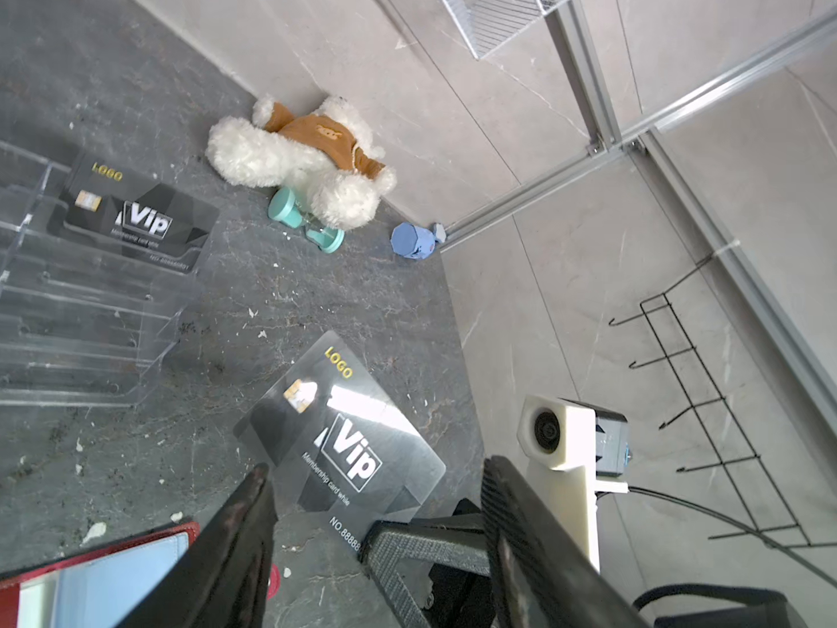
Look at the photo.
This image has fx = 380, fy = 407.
> Suppose the arm on whichever side of the frame is closer handles the dark Vip card located at (x=126, y=208). Is that the right-side arm?
no
> If you had to nudge the dark Vip card located at (x=126, y=208) out of the gripper's reach, which direction, right or left, in the camera frame would you nudge it?
left
